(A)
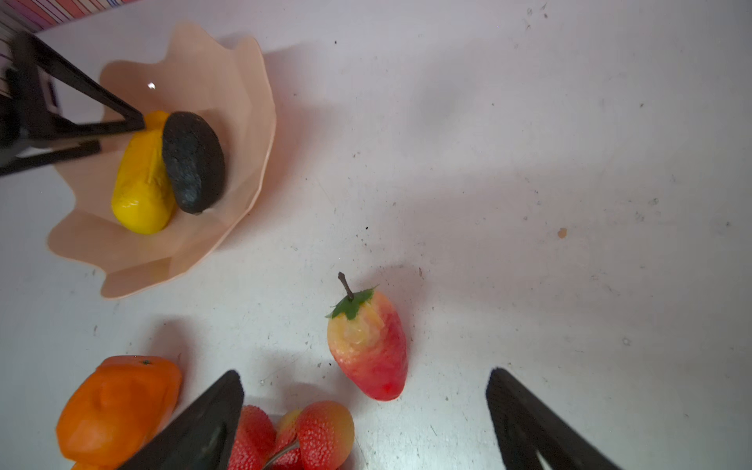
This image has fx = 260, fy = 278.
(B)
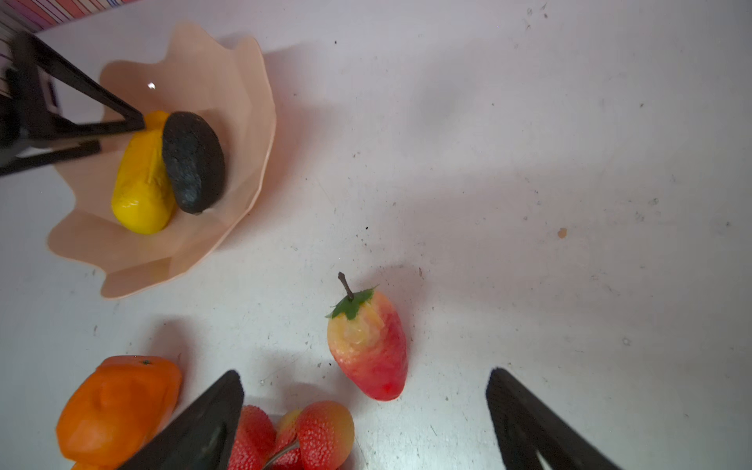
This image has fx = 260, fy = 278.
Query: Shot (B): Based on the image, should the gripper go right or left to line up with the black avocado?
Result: left
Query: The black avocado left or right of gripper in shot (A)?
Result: left
